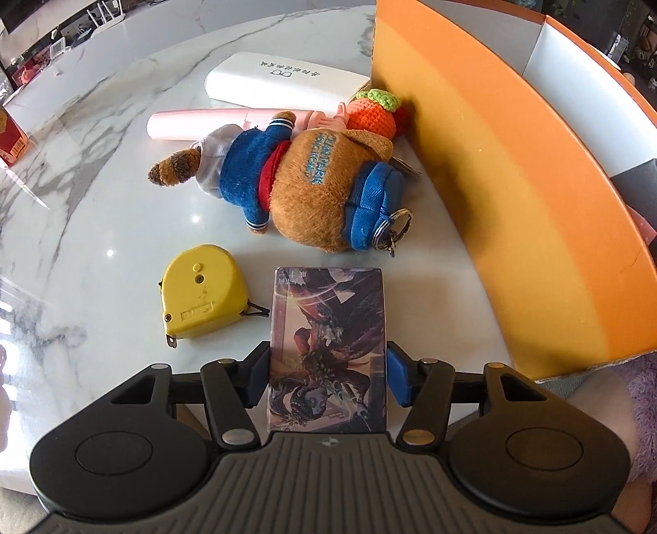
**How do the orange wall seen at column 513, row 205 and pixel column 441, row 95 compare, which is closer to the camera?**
The orange wall seen at column 513, row 205.

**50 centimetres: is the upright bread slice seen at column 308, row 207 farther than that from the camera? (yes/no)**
Upright bread slice not visible.

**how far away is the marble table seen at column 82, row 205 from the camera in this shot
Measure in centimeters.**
19.7 centimetres.

